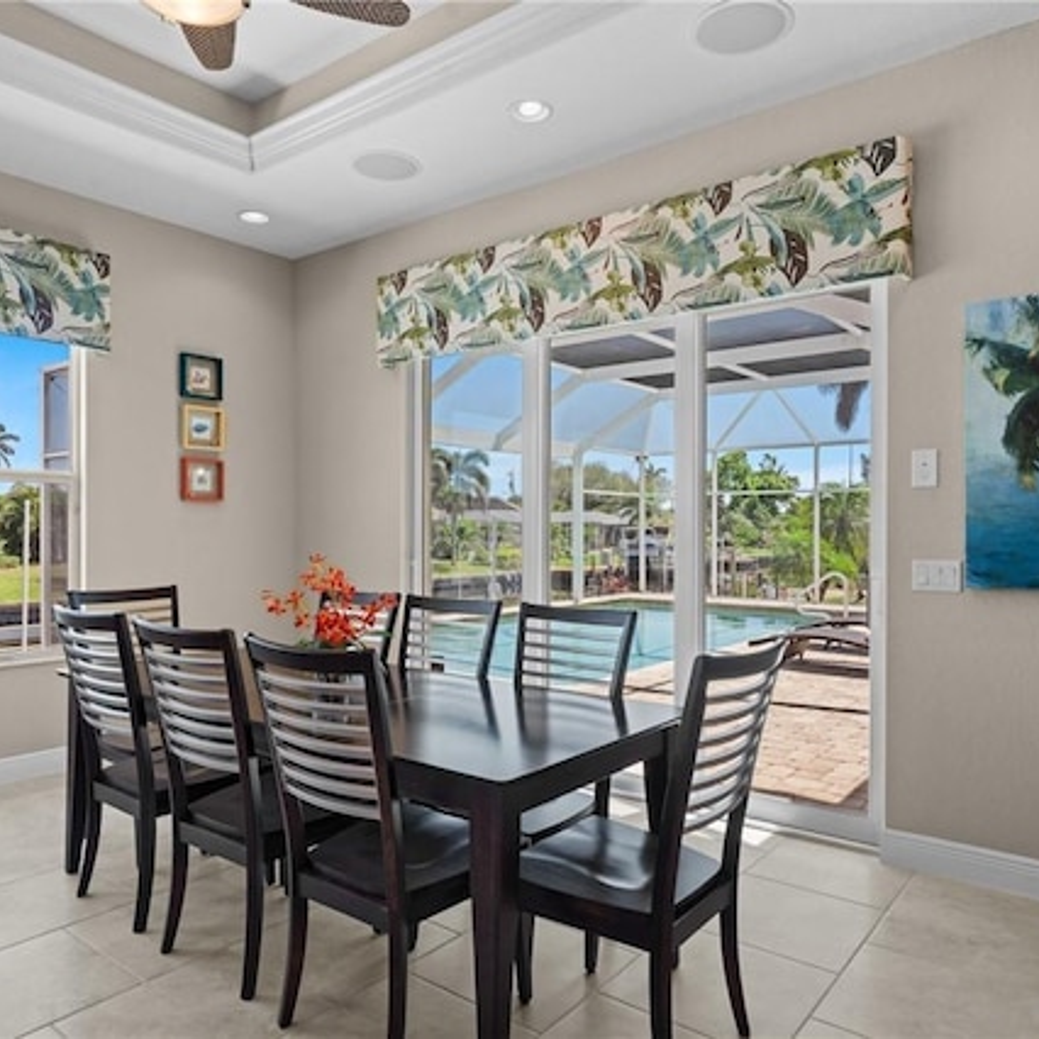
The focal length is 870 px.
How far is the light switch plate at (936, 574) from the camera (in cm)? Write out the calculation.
Edges: (911, 576), (962, 576)
Physical size ~ 18.1 cm
Size in pixels = 962 - 911 = 51 px
Distance = focal length * physical size / size in pixels = 870 * 18.1 / 51 = 308.8 cm
